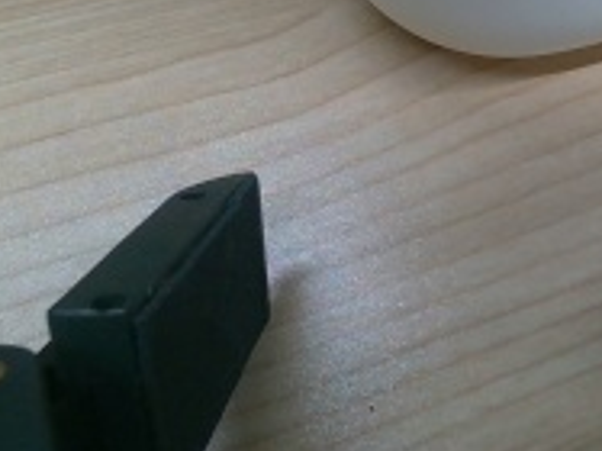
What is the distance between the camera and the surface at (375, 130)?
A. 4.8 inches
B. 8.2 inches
A
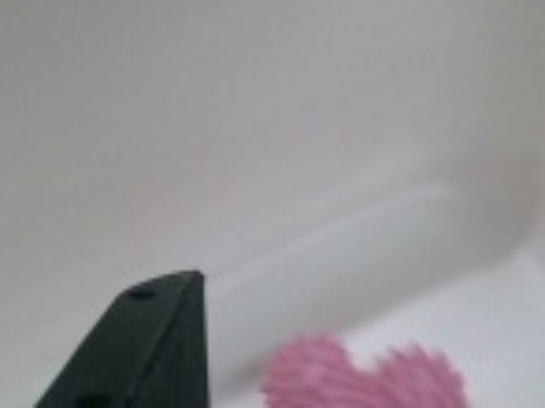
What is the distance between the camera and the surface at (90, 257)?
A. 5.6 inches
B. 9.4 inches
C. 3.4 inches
B
